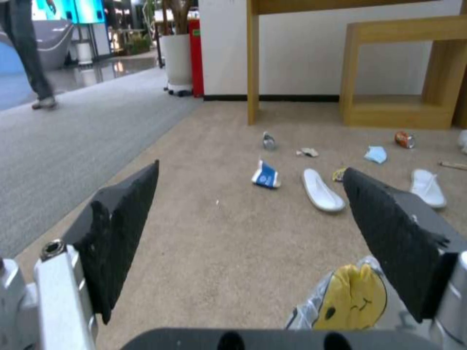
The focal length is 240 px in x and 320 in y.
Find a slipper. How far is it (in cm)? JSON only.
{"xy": [322, 189], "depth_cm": 92.1}
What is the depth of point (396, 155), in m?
1.20
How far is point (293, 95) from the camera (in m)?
2.15
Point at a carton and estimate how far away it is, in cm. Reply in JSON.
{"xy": [265, 176], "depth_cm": 102.2}
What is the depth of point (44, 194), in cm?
107.9
